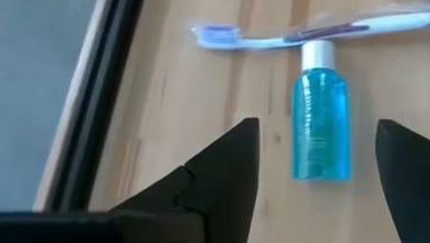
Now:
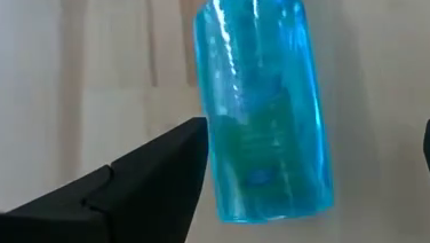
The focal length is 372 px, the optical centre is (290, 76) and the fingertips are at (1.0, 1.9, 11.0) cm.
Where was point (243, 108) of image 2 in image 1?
[310, 126]
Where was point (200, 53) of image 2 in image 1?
[293, 99]
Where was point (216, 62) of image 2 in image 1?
[300, 104]
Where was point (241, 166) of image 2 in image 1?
[307, 152]
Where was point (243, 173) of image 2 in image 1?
[307, 155]
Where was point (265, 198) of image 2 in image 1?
[314, 168]
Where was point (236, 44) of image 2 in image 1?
[311, 96]
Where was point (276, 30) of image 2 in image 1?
[331, 92]
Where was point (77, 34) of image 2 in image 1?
[237, 83]
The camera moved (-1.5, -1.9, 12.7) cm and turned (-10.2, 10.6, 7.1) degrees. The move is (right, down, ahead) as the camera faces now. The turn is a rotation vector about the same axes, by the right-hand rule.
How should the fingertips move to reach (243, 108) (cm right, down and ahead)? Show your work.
Match in image 1: (310, 126)
Lens distortion: small
Corrected for the turn = (310, 126) rotated by (10.2, -10.6, -7.1) degrees = (243, 61)
Parallax in y = 61 - 108 = -47 px
Pixels from centre = 61 - 76 = -15 px
Depth = (focal length × move down - pixels from centre × move ahead) / parallax = (372 × (-1.9) - (-15) × 12.7) / (-47) = (-706.8 - (-190.5)) / (-47) = -516.3 / (-47) = 11.0 cm
Right of the camera = (x - centre x) × depth / focal length = (243 - 290) × 11.0 / 372 = -1.4 cm
Down from the camera = (y - centre y) × depth / focal length = (108 - 76) × 11.0 / 372 = 0.9 cm
From the fingertips = (right, down, depth) - fingertips = (-1.4, 0.9, 11.0) - (1.0, 1.9, 11.0) = (-2.4, -1.0, 0.0) cm
Would the fingertips close on that exact spot? maybe
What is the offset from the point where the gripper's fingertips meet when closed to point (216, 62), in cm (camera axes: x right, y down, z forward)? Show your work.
Match in image 1: (300, 104)
Lens distortion: small
Corrected for the turn = (300, 104) rotated by (10.2, -10.6, -7.1) degrees = (230, 40)
Parallax in y = 40 - 62 = -22 px
Pixels from centre = 40 - 76 = -36 px
Depth = (focal length × move down - pixels from centre × move ahead) / parallax = (372 × (-1.9) - (-36) × 12.7) / (-22) = (-706.8 - (-457.2)) / (-22) = -249.6 / (-22) = 11.3 cm
Right of the camera = (x - centre x) × depth / focal length = (216 - 290) × 11.3 / 372 = -2.2 cm
Down from the camera = (y - centre y) × depth / focal length = (62 - 76) × 11.3 / 372 = -0.4 cm
From the fingertips = (right, down, depth) - fingertips = (-2.2, -0.4, 11.3) - (1.0, 1.9, 11.0) = (-3.2, -2.3, 0.3) cm
Would the fingertips close on that exact spot? no
